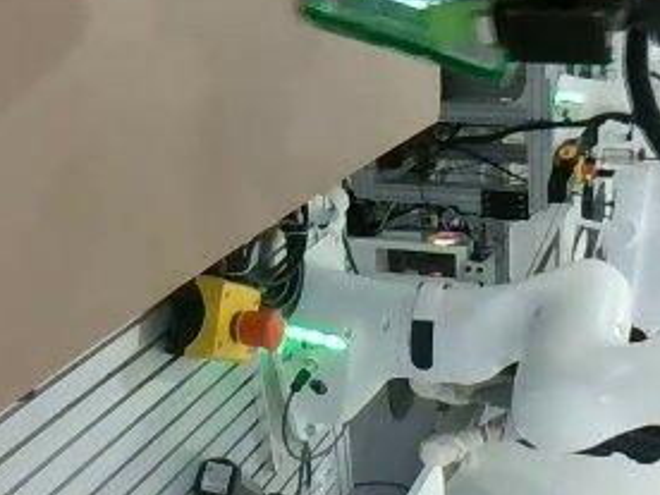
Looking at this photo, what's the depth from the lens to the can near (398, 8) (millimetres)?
476 mm
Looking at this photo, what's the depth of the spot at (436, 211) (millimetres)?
2935 mm
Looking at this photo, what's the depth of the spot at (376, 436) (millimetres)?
3457 mm
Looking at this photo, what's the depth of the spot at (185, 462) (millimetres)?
867 mm
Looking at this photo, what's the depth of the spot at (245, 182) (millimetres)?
662 mm
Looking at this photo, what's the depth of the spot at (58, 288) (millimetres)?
479 mm
